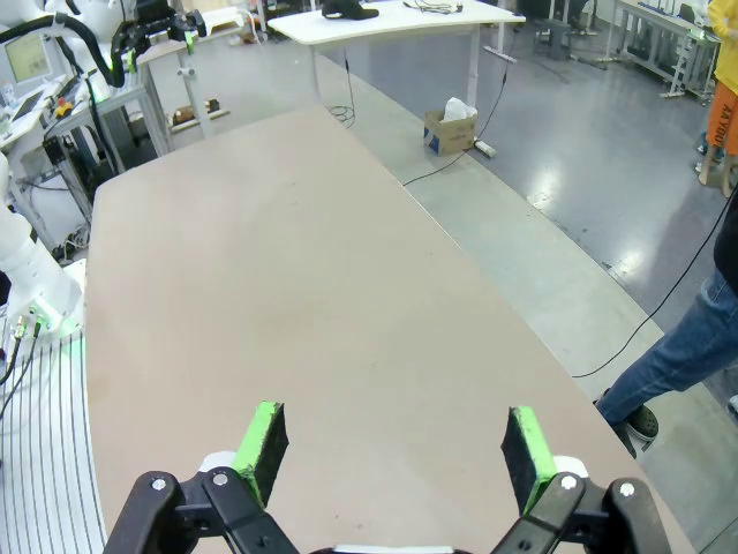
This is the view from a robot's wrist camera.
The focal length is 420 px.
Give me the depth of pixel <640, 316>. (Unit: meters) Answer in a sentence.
Pixel <640, 316> lies at roughly 1.603 meters from the camera.
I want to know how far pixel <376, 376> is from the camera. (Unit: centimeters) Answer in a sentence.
The depth of pixel <376, 376> is 49.6 centimeters.
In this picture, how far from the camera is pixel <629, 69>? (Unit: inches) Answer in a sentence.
Along the camera's viewing axis, pixel <629, 69> is 145.1 inches out.
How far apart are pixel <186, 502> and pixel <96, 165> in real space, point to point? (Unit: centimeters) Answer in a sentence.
Measured in 3D, the distance from pixel <186, 502> to pixel <96, 165> is 290.8 centimeters.
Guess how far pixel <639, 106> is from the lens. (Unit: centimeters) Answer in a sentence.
Pixel <639, 106> appears at a camera distance of 301.2 centimeters.
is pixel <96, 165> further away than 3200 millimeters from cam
no
